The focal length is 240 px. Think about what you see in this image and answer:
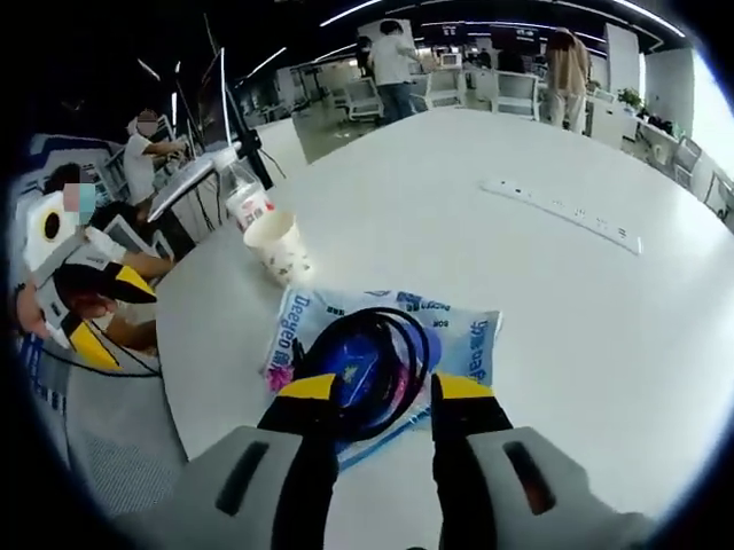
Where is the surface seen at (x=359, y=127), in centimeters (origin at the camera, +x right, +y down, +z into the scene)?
(-30.6, -222.3, 339.3)

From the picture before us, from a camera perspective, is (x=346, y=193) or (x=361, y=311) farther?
(x=346, y=193)

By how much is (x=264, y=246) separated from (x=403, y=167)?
1.097 ft

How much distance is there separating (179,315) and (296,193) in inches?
13.38

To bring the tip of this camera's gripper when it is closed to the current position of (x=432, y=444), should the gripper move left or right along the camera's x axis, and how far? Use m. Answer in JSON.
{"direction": "right", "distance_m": 0.030}

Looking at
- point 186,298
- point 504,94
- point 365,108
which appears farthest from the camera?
point 365,108

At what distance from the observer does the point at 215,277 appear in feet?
1.132

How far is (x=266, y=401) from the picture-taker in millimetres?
191

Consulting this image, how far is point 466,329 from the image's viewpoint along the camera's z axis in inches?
7.70

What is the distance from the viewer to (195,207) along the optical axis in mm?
1423

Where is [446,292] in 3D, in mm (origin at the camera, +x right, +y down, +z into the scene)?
(69, 25, 239)

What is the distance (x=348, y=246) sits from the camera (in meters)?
0.319

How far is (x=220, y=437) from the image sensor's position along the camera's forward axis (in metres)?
0.164

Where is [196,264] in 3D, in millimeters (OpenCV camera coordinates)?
(-372, -7, 395)

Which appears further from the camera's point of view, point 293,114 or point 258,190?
point 293,114

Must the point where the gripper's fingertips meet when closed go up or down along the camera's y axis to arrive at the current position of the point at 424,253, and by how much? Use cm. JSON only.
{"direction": "up", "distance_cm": 7.2}

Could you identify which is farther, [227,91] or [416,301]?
[227,91]

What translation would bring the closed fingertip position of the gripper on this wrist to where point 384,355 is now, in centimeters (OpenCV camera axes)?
(-0.7, 0.4, 2.8)

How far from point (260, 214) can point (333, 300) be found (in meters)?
0.143

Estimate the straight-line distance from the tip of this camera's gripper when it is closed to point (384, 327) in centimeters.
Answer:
4.6

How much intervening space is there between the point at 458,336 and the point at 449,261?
97 millimetres

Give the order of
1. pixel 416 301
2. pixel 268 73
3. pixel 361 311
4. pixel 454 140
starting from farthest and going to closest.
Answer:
pixel 268 73
pixel 454 140
pixel 416 301
pixel 361 311

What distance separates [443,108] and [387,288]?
0.935 meters

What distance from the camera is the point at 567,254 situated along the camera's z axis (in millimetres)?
231

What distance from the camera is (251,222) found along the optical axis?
0.266 meters

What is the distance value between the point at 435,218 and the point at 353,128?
3.828m

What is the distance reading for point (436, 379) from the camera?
105 mm
